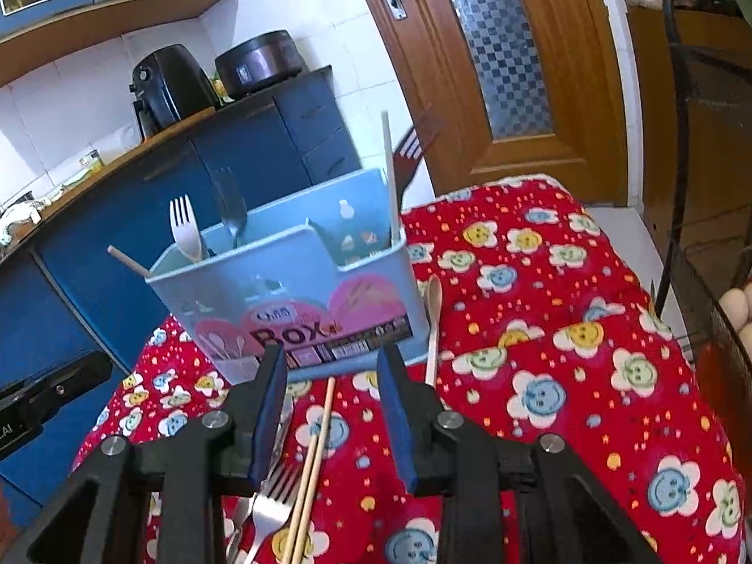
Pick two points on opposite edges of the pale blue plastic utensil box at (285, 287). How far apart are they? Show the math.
True span: about 14.3 cm
Edges: (258, 208), (317, 377)
Apparent span = sqrt((317 - 258)^2 + (377 - 208)^2) = 179 px
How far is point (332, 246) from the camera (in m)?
0.277
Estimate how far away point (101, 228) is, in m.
0.590
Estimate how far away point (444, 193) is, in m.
1.410
